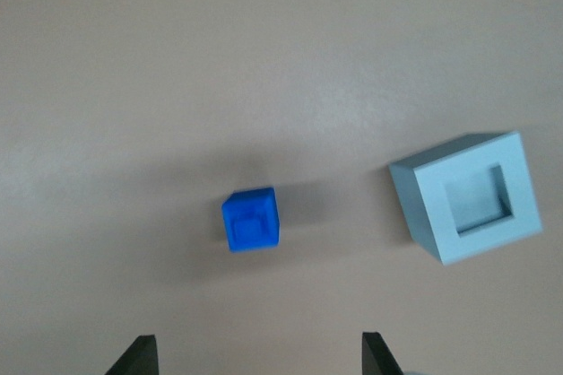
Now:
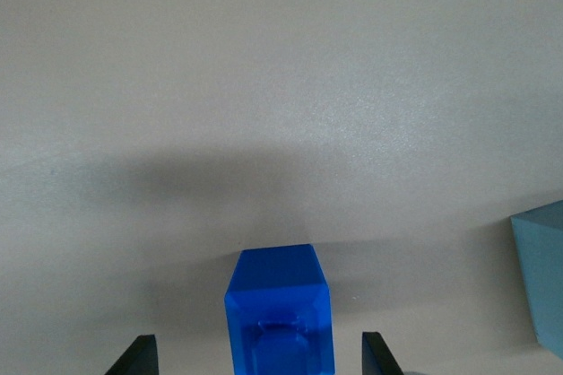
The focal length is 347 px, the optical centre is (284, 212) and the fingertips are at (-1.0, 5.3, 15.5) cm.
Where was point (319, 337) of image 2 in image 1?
[264, 219]
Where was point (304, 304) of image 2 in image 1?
[259, 205]
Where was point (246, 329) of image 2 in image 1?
[232, 220]
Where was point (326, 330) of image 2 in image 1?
[271, 218]
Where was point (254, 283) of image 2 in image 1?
[235, 199]
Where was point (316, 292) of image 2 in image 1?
[265, 198]
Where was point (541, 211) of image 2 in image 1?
[404, 159]
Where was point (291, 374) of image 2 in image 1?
[254, 238]
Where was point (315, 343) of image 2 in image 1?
[263, 222]
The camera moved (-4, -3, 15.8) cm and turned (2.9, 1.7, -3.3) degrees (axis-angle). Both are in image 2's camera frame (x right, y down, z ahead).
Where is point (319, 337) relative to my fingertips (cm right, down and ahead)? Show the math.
In image 1: (264, 219)
Lens distortion: small
With the camera's turn undone = (264, 219) rotated by (-2.9, -1.7, 3.3) degrees = (253, 235)
Parallax in y = 235 - 337 = -102 px
Pixels from centre = 235 - 212 = 23 px
Depth = (focal length * move down - pixels from centre * move ahead) / parallax = (347 * (-3) - 23 * 15.8) / (-102) = (-1041 - 363.4) / (-102) = -1404.4 / (-102) = 13.8 cm
Right of the camera = (x - centre x) * depth / focal length = (319 - 284) * 13.8 / 347 = 1.4 cm
Down from the camera = (y - centre y) * depth / focal length = (337 - 212) * 13.8 / 347 = 5.0 cm
Offset = (right, down, depth) - fingertips = (1.4, 5.0, 13.8) - (-1.0, 5.3, 15.5) = (2.4, -0.3, -1.7) cm
If I closed now, would that point be between the fingertips? maybe
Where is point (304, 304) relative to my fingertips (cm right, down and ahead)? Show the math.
In image 1: (259, 205)
Lens distortion: small
With the camera's turn undone = (259, 205) rotated by (-2.9, -1.7, 3.3) degrees = (249, 221)
Parallax in y = 221 - 304 = -83 px
Pixels from centre = 221 - 212 = 9 px
Depth = (focal length * move down - pixels from centre * move ahead) / parallax = (347 * (-3) - 9 * 15.8) / (-83) = (-1041 - 142.2) / (-83) = -1183.2 / (-83) = 14.3 cm
Right of the camera = (x - centre x) * depth / focal length = (304 - 284) * 14.3 / 347 = 0.8 cm
Down from the camera = (y - centre y) * depth / focal length = (304 - 212) * 14.3 / 347 = 3.8 cm
Offset = (right, down, depth) - fingertips = (0.8, 3.8, 14.3) - (-1.0, 5.3, 15.5) = (1.8, -1.5, -1.2) cm
If I closed now, would that point be between the fingertips? maybe
